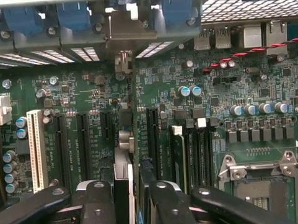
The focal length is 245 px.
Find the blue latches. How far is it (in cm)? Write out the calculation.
Location: (74, 16)
Edges: (58, 18), (89, 14)
Size in pixels = sqrt((89 - 58)^2 + (18 - 14)^2) = 31 px
Physical size ≈ 1.2 cm
Depth = focal length * physical size / size in pixels = 245 * 1.2 / 31 = 9.5 cm
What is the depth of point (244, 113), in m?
0.218
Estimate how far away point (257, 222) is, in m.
0.081
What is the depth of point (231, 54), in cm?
21.2
